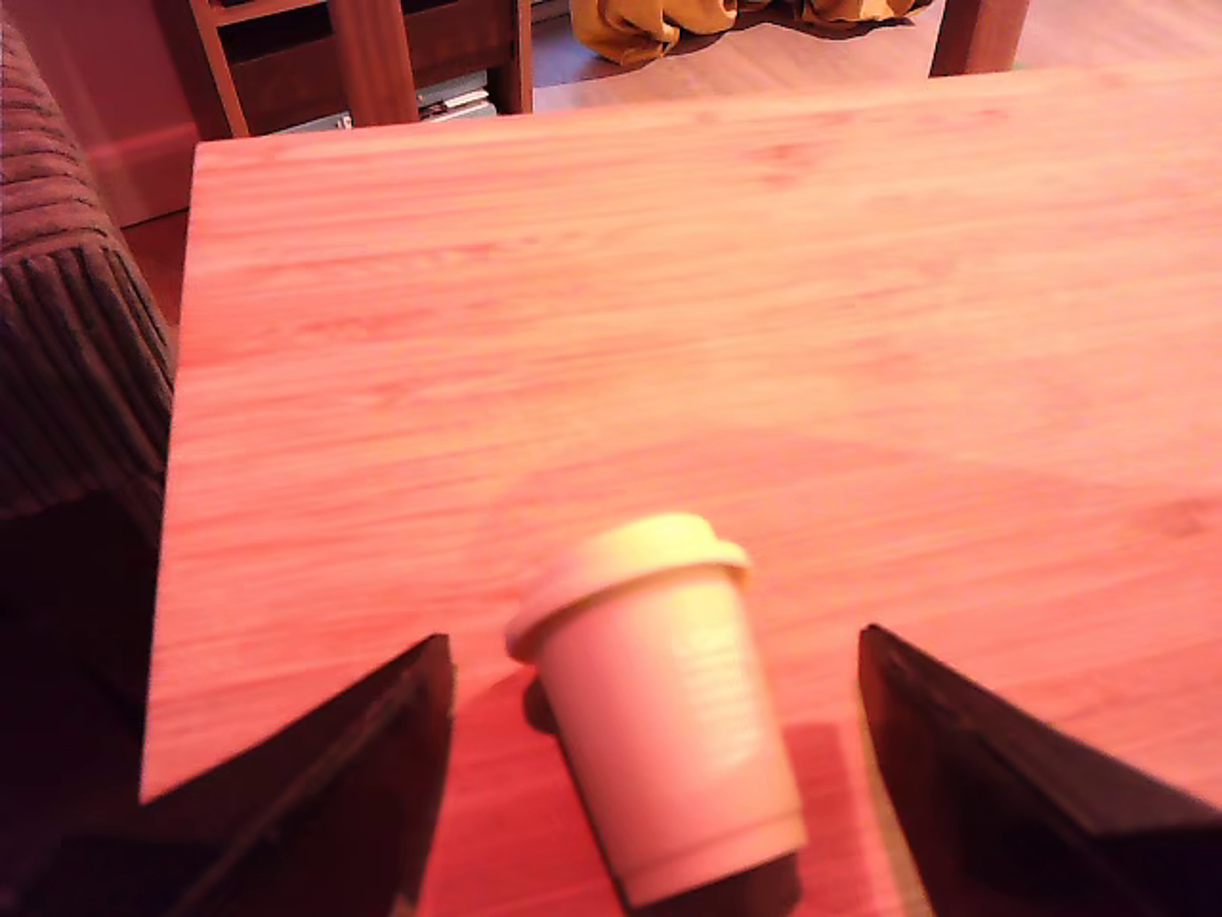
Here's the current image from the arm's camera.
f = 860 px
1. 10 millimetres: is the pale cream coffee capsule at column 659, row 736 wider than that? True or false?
True
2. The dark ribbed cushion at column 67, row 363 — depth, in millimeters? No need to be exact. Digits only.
422
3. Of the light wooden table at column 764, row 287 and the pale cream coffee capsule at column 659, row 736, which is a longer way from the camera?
light wooden table
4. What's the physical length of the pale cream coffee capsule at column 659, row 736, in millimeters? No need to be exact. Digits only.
43
